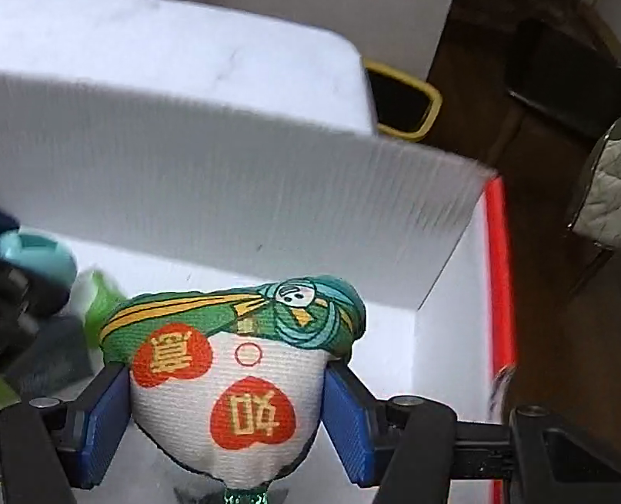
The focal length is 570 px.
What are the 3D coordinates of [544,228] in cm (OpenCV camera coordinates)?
(65.0, -6.1, 150.4)

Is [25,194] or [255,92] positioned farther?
[255,92]

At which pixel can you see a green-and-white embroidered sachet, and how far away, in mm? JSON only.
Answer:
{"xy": [232, 379], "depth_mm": 132}

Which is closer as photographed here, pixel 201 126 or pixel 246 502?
pixel 246 502

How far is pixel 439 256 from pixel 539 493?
0.217 meters

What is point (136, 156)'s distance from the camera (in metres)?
0.256

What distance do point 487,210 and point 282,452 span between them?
14.8 cm

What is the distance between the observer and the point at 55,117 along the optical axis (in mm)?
242

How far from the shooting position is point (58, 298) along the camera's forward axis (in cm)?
21.0

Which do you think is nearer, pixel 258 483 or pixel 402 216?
pixel 258 483

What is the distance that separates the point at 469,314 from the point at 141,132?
0.528 ft

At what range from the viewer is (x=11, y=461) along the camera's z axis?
70 mm

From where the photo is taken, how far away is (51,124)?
0.805 ft

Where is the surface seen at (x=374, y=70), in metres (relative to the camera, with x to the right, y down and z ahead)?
(0.155, -0.417, 1.286)

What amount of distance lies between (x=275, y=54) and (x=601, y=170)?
0.838 meters

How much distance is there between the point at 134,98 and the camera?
23.3 centimetres

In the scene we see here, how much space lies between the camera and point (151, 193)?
27.4 cm

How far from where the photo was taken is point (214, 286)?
305mm
